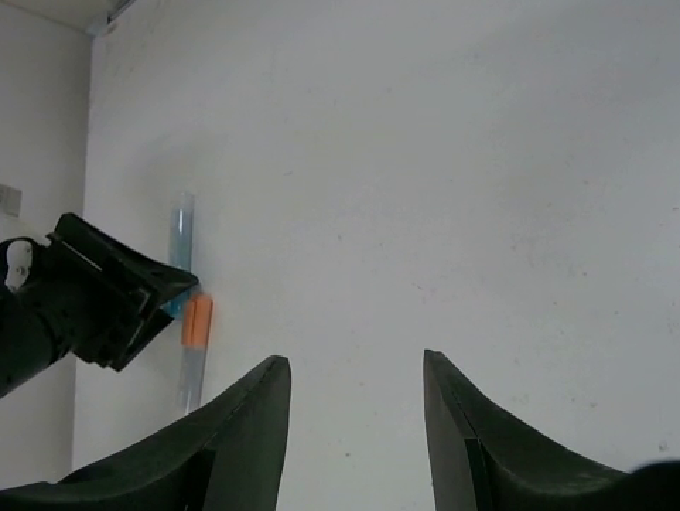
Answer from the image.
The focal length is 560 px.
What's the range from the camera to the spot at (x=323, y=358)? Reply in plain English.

The camera is separated from the spot at (x=323, y=358) by 38.9 cm.

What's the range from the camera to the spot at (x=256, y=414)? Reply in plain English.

The camera is separated from the spot at (x=256, y=414) by 10.2 cm.

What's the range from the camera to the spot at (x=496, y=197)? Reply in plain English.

The camera is separated from the spot at (x=496, y=197) by 30.9 cm.

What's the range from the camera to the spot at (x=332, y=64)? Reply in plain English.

The camera is separated from the spot at (x=332, y=64) by 42.1 cm.

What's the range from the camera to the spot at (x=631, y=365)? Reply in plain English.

The camera is separated from the spot at (x=631, y=365) by 24.7 cm.

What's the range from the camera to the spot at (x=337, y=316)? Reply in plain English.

The camera is separated from the spot at (x=337, y=316) by 38.4 cm.

